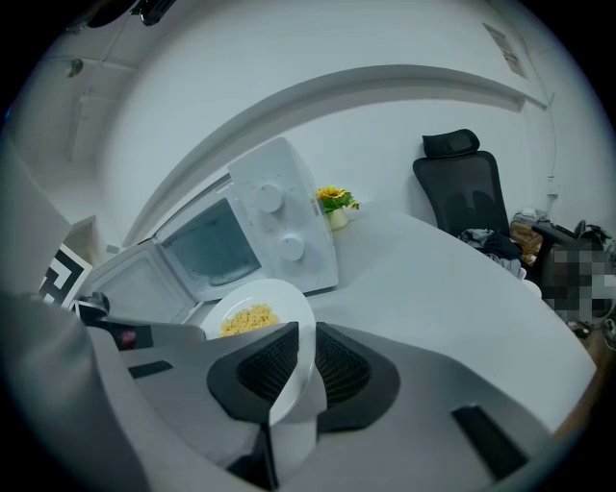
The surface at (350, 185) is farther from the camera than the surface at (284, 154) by 64.4 centimeters.
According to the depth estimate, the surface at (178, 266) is 33.4 centimeters from the camera.
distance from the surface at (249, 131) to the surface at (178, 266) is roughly 88.7 centimeters
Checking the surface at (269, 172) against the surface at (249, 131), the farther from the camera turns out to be the surface at (249, 131).
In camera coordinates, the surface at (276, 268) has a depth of 23.9 centimeters.
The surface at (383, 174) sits 74.6 centimeters from the camera.
